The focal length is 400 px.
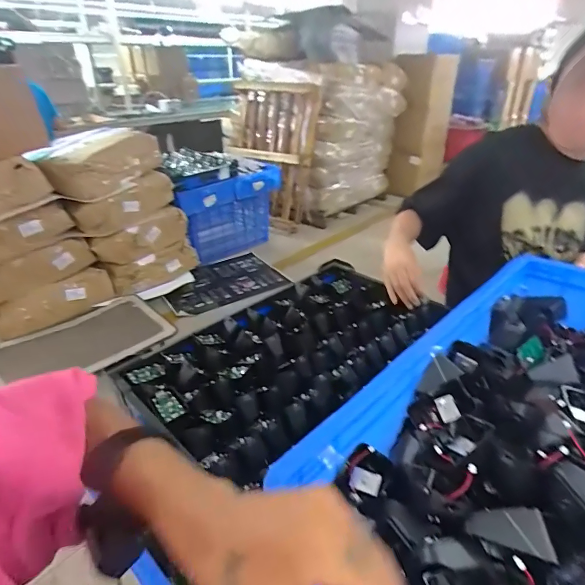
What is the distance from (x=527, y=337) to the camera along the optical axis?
2.022 ft

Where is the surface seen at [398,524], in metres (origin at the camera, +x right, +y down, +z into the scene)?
(0.089, 0.195, 0.334)

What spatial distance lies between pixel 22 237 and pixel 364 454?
1.774 m

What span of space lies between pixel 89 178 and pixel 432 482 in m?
1.972

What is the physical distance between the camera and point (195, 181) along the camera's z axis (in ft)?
7.660

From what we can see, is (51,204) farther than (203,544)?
Yes

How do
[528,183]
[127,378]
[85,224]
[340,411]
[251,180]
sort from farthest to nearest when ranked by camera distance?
[251,180], [85,224], [528,183], [127,378], [340,411]

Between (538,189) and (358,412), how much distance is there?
2.721 ft

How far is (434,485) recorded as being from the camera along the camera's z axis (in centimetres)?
38.1

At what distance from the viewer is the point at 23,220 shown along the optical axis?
1.688 meters

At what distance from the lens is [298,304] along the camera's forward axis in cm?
91.4

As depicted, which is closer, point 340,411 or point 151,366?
point 340,411

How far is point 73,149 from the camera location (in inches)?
82.08

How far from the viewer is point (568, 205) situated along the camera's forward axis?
91.4 cm

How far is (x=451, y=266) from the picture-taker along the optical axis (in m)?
1.089

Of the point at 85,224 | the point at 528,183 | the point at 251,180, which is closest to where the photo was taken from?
the point at 528,183

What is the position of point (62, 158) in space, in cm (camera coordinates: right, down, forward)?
(-117.4, -68.2, 203.0)

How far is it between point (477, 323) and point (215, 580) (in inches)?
20.01

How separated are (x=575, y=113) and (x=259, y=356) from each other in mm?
775

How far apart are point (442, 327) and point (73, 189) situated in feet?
6.006

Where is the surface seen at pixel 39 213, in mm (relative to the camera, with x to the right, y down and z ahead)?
(-1124, -350, 1766)

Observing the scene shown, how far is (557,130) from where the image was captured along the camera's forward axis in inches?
32.52

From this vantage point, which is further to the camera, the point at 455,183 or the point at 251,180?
the point at 251,180
